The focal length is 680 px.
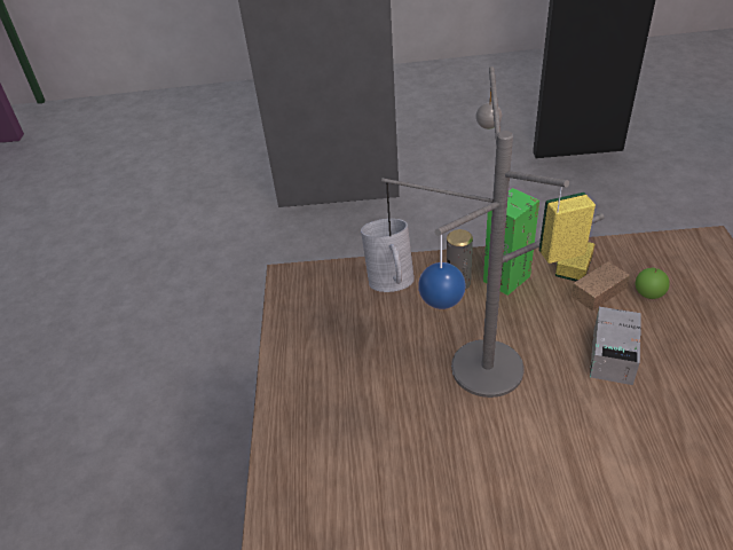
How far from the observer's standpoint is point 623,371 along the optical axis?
4.022 ft

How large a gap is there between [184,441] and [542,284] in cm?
113.7

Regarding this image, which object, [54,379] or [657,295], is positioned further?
[54,379]

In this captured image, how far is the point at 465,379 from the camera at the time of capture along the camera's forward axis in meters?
1.26

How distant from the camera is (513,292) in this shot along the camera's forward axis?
4.731 ft

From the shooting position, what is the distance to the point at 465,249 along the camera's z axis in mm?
1375

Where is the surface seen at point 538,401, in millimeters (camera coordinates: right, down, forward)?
(313, 230, 1230)

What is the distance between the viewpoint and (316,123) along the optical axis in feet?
8.31

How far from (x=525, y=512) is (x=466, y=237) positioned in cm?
54.8

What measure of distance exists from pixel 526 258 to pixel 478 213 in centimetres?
48.5

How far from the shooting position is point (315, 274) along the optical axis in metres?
1.53

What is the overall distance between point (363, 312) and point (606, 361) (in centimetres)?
49.2

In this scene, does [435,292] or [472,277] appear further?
[472,277]

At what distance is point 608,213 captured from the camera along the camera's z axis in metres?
2.61

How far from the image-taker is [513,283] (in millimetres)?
1429

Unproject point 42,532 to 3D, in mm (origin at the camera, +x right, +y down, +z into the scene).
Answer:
(-852, 677, 1785)

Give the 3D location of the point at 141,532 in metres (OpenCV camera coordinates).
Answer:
(-0.586, 0.670, 1.765)

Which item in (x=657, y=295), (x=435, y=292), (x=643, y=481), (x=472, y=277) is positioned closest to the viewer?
(x=435, y=292)

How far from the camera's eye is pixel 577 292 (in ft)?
4.59

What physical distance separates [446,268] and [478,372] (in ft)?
1.29

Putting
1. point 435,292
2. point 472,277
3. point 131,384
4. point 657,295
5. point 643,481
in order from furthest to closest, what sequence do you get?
1. point 131,384
2. point 472,277
3. point 657,295
4. point 643,481
5. point 435,292

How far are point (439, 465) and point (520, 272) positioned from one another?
47.7cm

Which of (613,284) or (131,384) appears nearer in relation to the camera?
(613,284)
